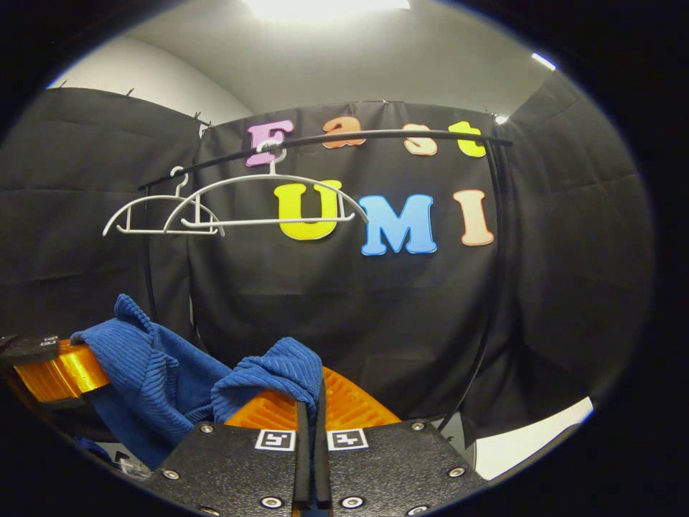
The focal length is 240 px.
what's the real distance the point at <245, 286> to the point at <392, 321>
=> Straight line: 0.672 metres.
Is the point at <308, 397> nearer than 0.15 metres to the camera or not?
=> yes
What's the range from the camera to the point at <222, 135>?
=> Approximately 1.032 metres.
How far is the point at <243, 343> from where the picture was taken?
=> 0.960 metres from the camera.
Depth estimate for the point at <483, 305>, please.
=> Roughly 0.904 metres from the viewpoint.
